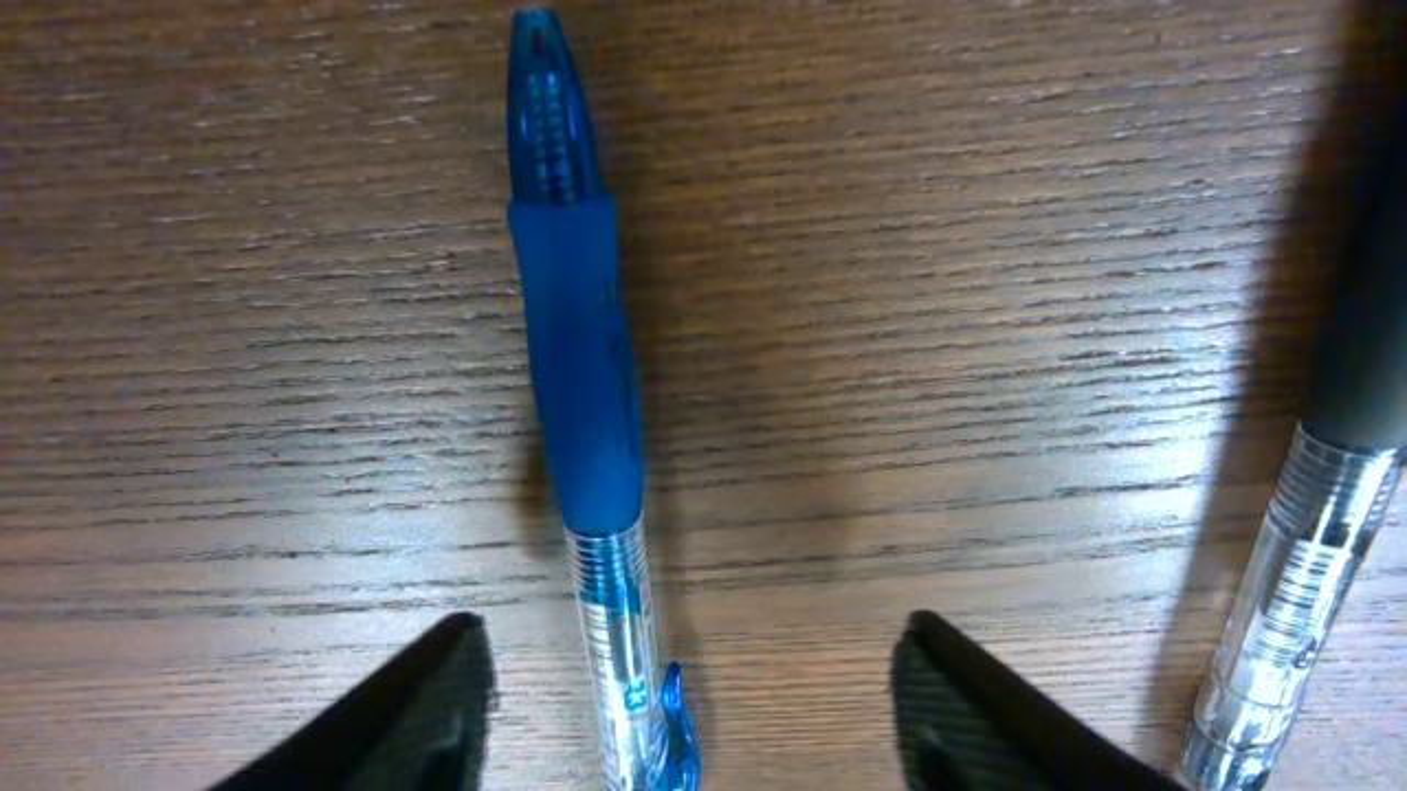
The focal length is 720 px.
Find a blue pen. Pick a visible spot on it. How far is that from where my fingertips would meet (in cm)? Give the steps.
Where the fingertips would meet: pixel (699, 650), depth ≈ 9.5 cm
Blue pen: pixel (563, 207), depth ≈ 7.3 cm
Ahead = object depth − fingertip depth = 7.3 − 9.5 = -2.2 cm
Right of the fingertips ≈ -1.4 cm
Down from the fingertips ≈ -5.3 cm
Distance = √(ahead² + right² + down²) = √((-2.2)² + (-1.4)² + (-5.3)²) = 5.9 cm
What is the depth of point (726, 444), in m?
0.095
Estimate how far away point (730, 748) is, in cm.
12.6
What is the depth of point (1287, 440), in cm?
9.2
